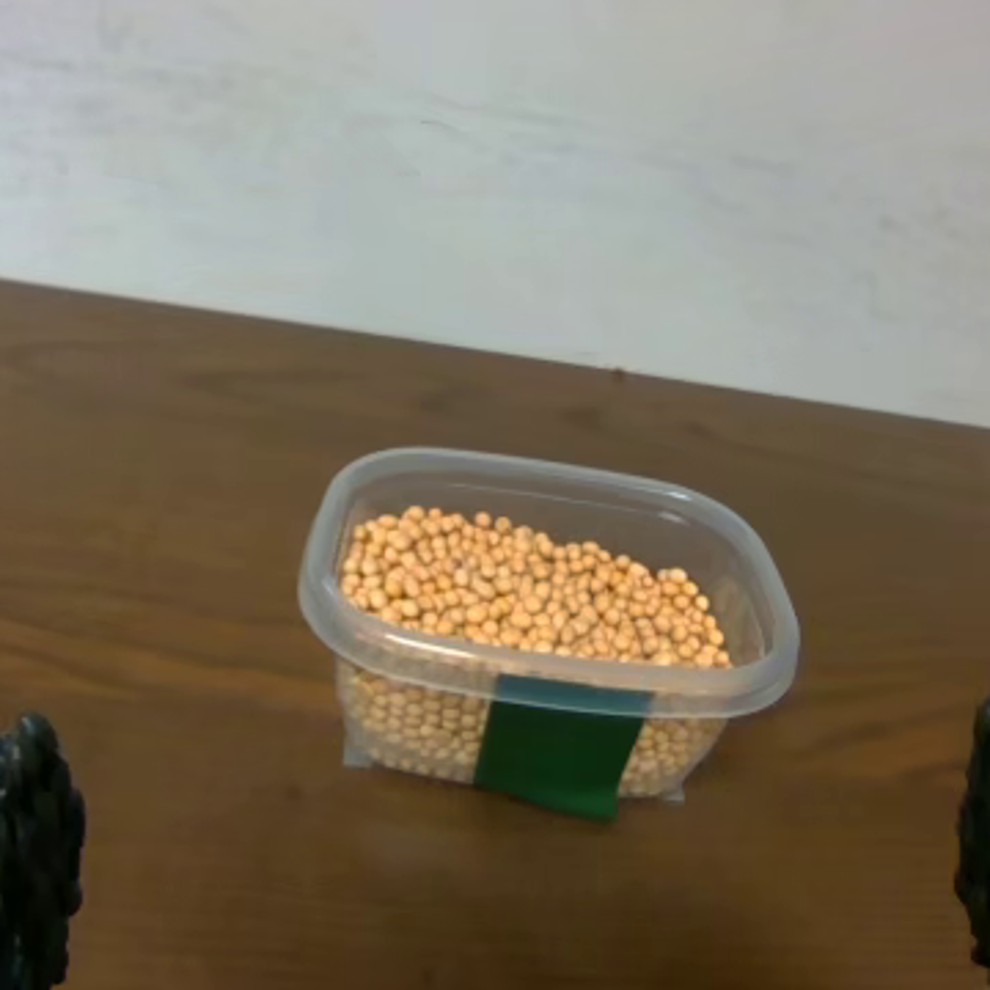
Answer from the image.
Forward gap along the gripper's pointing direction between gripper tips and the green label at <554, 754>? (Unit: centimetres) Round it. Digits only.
15
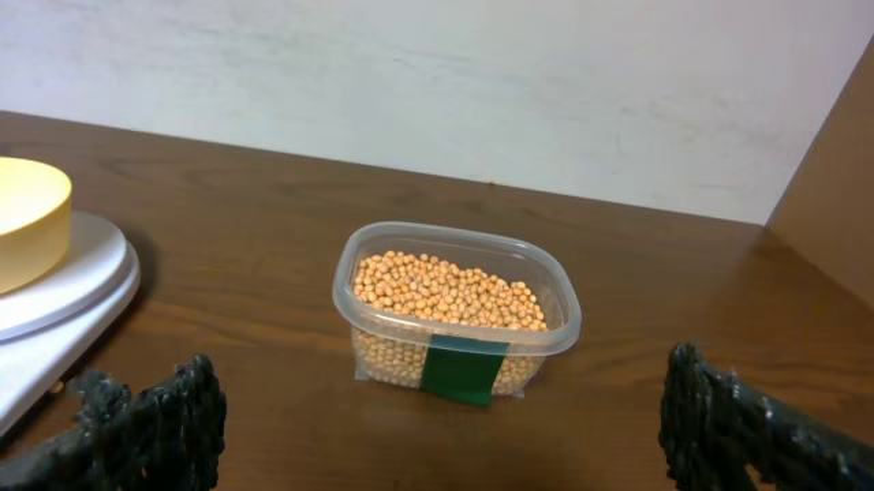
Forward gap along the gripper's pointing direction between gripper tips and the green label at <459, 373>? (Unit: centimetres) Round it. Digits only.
15
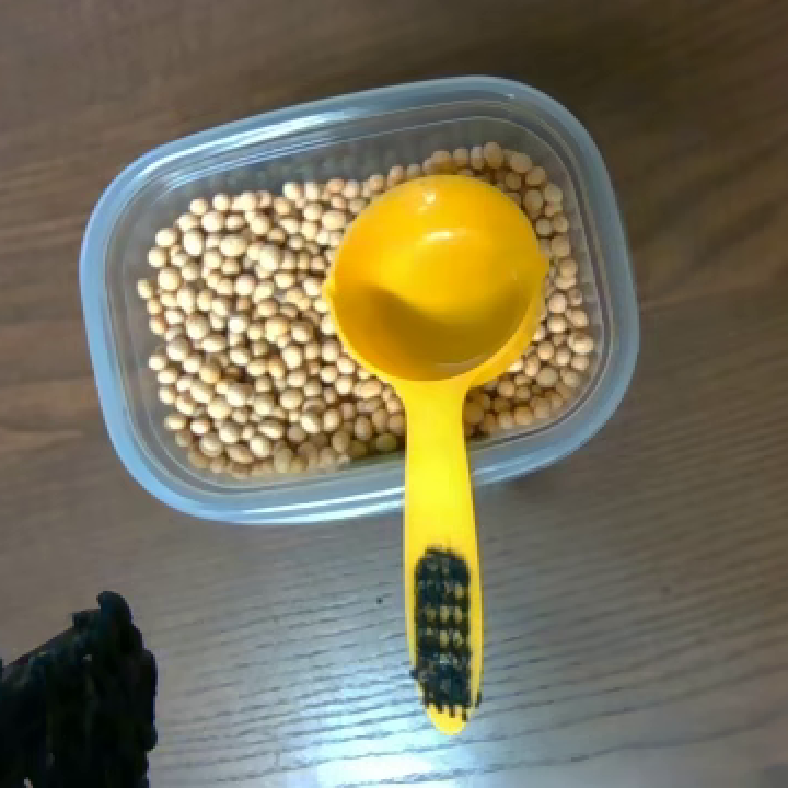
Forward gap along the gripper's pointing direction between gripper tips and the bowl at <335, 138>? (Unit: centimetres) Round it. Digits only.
16
